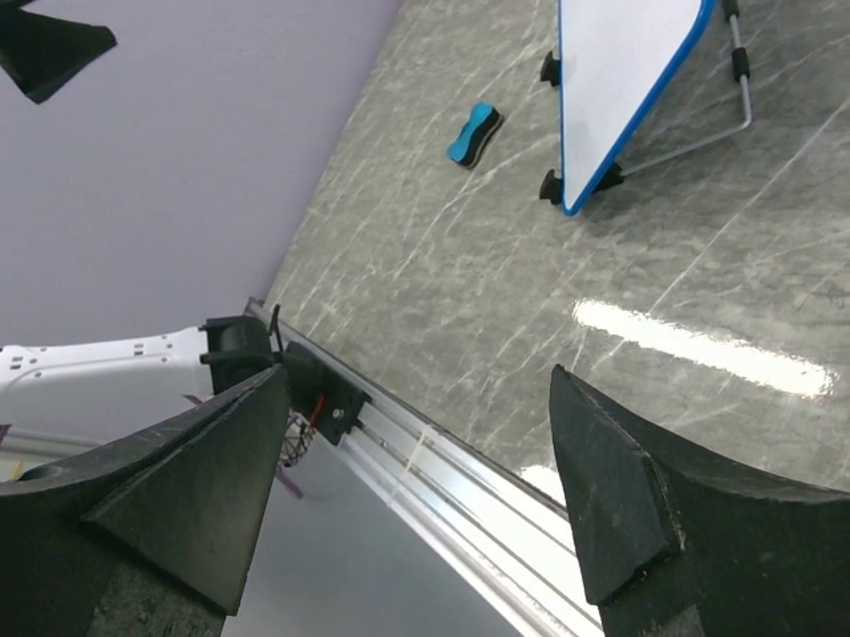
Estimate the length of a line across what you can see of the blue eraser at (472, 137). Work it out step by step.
Real span: about 7.1 cm
Opposite edges: (457, 162), (493, 106)
Span in pixels = sqrt((493 - 457)^2 + (162 - 106)^2) = 67 px
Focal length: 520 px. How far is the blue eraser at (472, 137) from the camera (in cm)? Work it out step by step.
Depth = focal length * real span / span in pixels = 520 * 7.1 / 67 = 55.1 cm
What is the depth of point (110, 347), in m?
0.527
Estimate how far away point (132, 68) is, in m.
0.704
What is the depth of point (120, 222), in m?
0.743
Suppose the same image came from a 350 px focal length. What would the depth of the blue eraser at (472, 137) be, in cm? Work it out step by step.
Depth = focal length * real span / span in pixels = 350 * 7.1 / 67 = 37.1 cm
